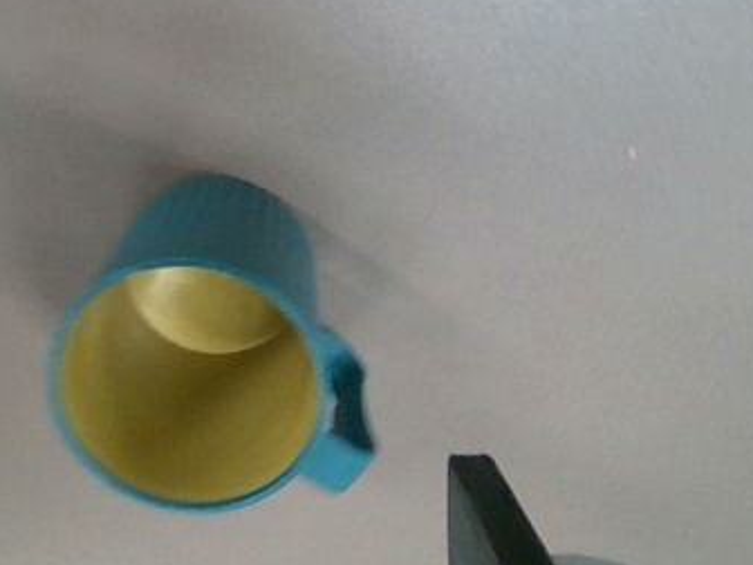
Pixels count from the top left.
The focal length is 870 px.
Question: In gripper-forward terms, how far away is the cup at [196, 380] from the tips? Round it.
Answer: 15 centimetres from the fingertips.

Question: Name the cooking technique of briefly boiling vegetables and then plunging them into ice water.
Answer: Blanching

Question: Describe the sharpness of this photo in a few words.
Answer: Soft and slightly blurry

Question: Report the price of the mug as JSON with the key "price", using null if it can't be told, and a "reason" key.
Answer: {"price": null, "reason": "The price can't be told from the photo."}

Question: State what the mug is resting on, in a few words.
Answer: A plain grey surface

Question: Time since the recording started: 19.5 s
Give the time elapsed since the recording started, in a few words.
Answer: 19.5 s

